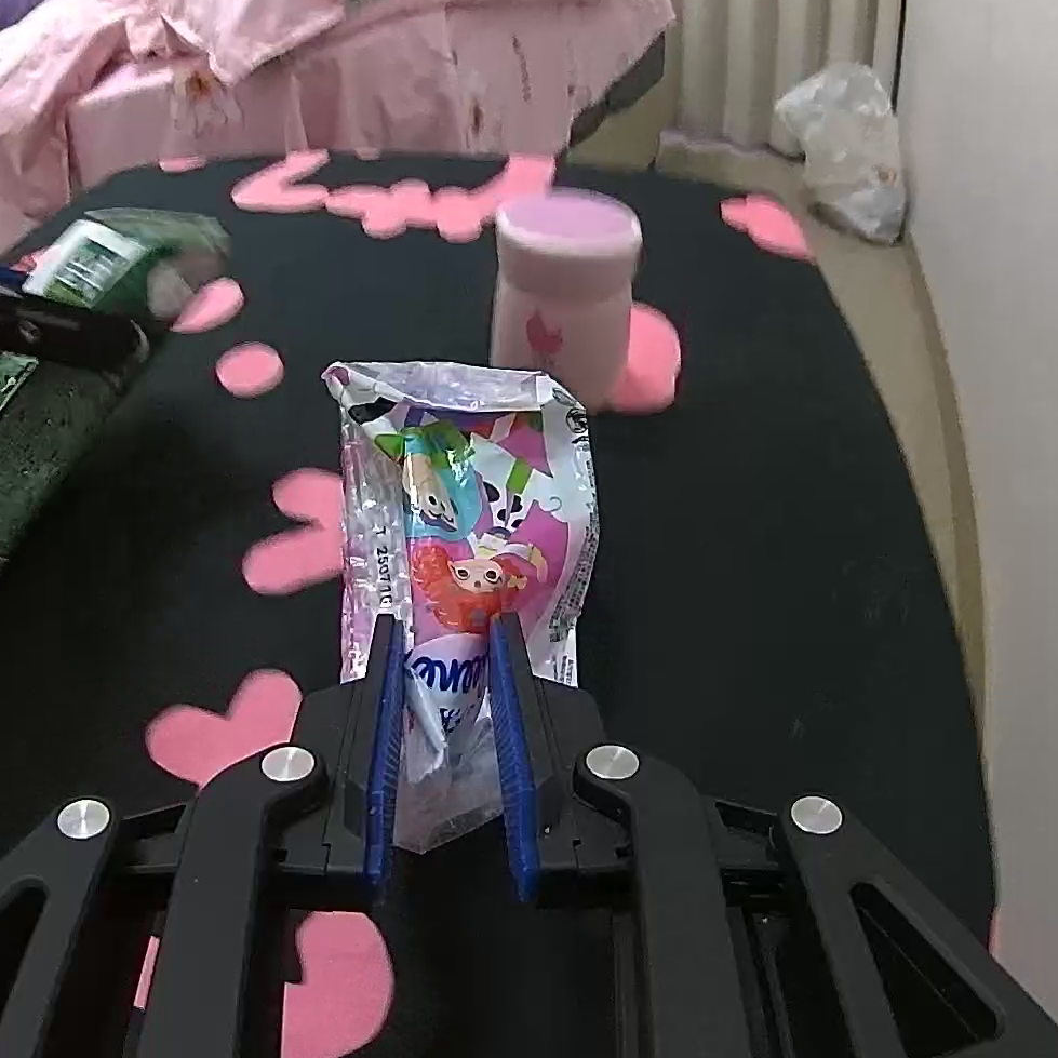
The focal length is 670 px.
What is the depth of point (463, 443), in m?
0.15
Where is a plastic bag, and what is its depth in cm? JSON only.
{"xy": [840, 117], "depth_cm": 125.6}
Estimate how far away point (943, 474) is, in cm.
79.7
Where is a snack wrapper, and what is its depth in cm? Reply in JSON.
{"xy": [468, 468], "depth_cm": 14.5}
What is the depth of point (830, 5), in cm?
139.0
